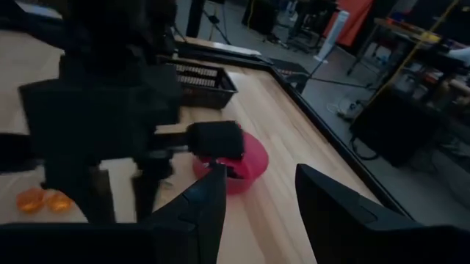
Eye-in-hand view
Operator: Estimate how much forward motion is left before the fingertips draw even with the bowl at column 239, row 168. (in millimeters) Just the number.
Robot: 256
Operator: lateral delta fingertips to the bowl at column 239, row 168
(in millimeters) Just the number. Use signs: + is right.
Robot: -9
